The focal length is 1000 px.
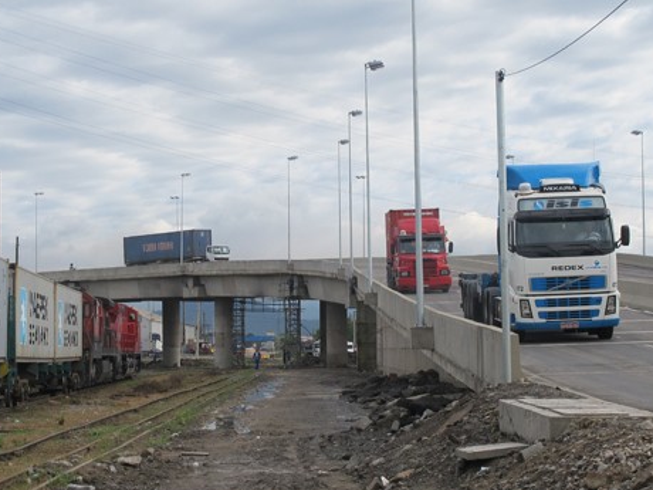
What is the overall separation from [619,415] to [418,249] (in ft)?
54.9

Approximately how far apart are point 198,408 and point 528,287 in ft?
32.8

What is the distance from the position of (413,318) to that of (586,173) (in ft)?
26.0

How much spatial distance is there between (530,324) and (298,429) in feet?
23.4

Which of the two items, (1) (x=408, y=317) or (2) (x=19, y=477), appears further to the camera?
(1) (x=408, y=317)

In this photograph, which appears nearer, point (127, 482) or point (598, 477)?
point (598, 477)

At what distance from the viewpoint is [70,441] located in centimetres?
1835

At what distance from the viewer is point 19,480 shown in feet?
41.0

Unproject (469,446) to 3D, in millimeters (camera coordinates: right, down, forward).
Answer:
(1795, 2539, 12633)

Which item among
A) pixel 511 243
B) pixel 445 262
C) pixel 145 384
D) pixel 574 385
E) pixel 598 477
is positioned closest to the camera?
pixel 598 477

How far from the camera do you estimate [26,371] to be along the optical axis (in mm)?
29415

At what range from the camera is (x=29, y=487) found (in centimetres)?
1185

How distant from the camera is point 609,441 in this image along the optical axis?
989 cm

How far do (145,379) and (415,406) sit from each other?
34518 millimetres

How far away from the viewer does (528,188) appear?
2490 cm

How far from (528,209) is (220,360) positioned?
56701mm

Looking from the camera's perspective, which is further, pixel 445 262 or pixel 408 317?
pixel 445 262

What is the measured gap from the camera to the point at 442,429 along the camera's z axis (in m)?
15.2

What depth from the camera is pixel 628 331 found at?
98.7 ft

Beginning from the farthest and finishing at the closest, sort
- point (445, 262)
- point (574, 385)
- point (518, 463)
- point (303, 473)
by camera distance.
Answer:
point (445, 262) > point (574, 385) > point (303, 473) > point (518, 463)

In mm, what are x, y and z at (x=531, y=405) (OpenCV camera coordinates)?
(2590, 2029, 12730)

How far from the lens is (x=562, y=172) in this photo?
1008 inches

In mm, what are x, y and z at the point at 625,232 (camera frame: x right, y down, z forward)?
(7048, -295, 24007)
